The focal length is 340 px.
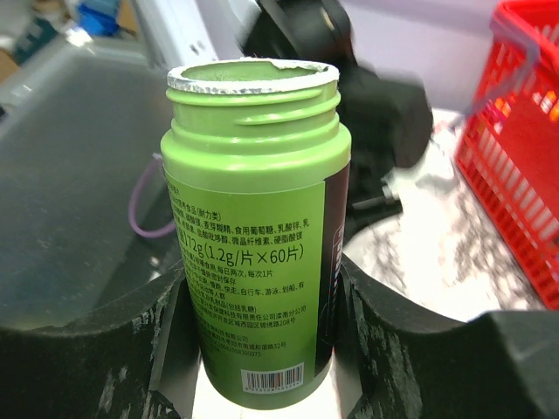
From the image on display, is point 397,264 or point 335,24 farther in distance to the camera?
point 397,264

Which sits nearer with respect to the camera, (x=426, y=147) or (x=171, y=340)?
(x=171, y=340)

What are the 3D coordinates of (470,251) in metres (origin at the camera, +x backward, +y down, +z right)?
(-0.478, 0.057, 0.264)

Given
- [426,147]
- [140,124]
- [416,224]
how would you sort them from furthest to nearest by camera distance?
1. [140,124]
2. [416,224]
3. [426,147]

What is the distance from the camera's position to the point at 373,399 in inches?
3.00

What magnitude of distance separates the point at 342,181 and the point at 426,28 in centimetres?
62.7

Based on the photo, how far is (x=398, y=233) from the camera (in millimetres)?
498

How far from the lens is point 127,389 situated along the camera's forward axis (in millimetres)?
68

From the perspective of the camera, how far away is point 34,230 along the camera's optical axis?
0.508 m

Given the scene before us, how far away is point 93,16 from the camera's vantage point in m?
1.604

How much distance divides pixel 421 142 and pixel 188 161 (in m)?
0.246

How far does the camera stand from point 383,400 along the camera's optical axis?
0.232 feet

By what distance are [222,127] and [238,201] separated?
1.5 centimetres

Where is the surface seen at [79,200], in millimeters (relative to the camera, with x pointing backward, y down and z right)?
(-540, -18, -322)

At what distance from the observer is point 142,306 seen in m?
0.085

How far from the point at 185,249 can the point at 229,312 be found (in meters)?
0.021

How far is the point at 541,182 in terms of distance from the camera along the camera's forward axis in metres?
0.384
